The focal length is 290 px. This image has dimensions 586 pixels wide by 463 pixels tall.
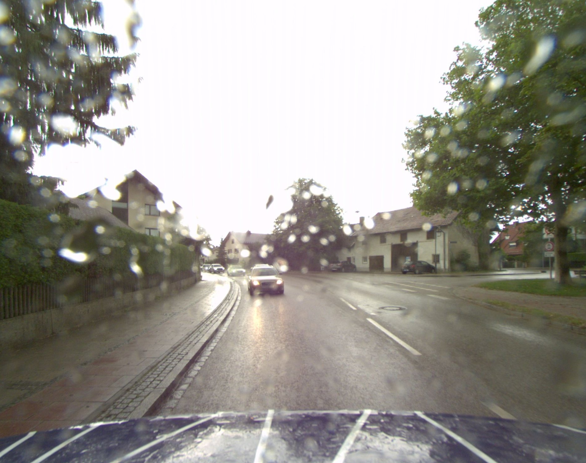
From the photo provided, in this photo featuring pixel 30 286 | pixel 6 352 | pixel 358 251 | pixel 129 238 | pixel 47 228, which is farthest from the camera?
pixel 358 251

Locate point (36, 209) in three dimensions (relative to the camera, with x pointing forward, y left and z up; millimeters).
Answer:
(6677, 6319, 538)

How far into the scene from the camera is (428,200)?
13.3m

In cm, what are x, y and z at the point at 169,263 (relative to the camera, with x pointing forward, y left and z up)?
(1310, 591, -153)

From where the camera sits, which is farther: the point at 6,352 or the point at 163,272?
the point at 163,272

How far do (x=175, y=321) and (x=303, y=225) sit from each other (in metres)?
36.7

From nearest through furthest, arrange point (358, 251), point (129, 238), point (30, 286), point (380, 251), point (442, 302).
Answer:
1. point (30, 286)
2. point (129, 238)
3. point (442, 302)
4. point (380, 251)
5. point (358, 251)

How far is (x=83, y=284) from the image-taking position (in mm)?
6391

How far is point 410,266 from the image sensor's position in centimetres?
3036

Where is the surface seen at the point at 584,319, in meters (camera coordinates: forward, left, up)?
(6.97, -6.72, -2.08)

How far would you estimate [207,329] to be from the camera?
6.63 metres

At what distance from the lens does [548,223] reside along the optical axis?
15.6 m

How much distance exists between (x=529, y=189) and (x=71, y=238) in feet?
48.2

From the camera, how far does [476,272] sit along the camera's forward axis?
3017cm

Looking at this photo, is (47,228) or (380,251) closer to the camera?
(47,228)

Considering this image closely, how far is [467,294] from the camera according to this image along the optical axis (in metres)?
12.7

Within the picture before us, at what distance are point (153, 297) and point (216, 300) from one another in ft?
8.53

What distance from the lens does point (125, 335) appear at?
5833 mm

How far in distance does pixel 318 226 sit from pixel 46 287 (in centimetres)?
3756

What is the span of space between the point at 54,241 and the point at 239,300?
27.6 ft

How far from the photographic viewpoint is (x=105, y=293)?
7.40 meters

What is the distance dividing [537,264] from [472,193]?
1765 inches

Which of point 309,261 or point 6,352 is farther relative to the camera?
point 309,261
